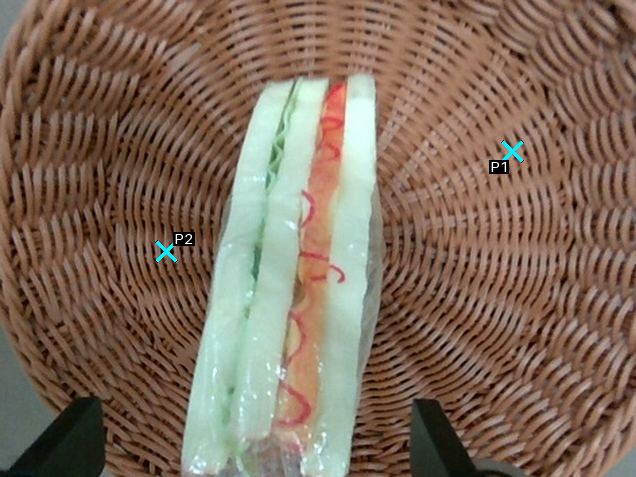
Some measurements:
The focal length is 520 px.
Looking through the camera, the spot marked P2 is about 0.252 meters away.
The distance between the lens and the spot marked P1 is 0.227 meters.
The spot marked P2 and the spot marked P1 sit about 0.165 meters from each other.
